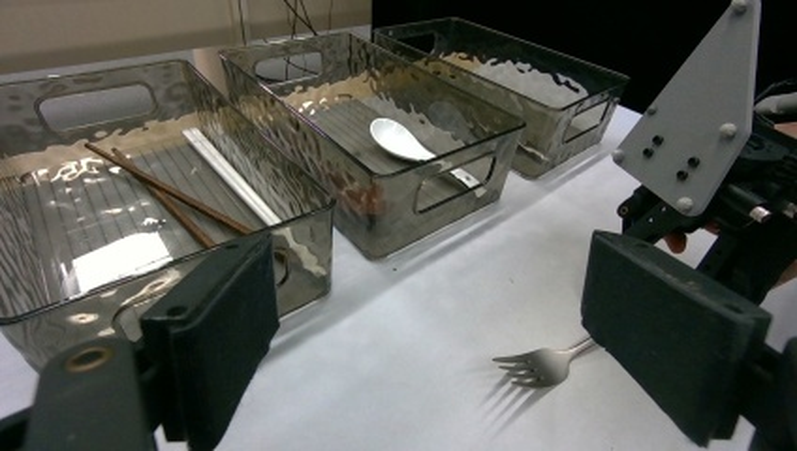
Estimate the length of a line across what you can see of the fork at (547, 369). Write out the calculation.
Actual size ≈ 2.0 cm
Opposite edges: (543, 349), (551, 383)
Size in the image = sqrt((551 - 543)^2 + (383 - 349)^2) = 35 px
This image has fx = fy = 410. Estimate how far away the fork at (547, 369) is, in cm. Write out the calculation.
Depth = focal length * actual size / size in the image = 410 * 2.0 / 35 = 23.4 cm
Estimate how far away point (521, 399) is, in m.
0.231
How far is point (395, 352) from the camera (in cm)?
24.6
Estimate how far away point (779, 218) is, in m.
0.194
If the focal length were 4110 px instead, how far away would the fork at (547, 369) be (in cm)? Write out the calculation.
Depth = focal length * actual size / size in the image = 4110 * 2.0 / 35 = 234.9 cm
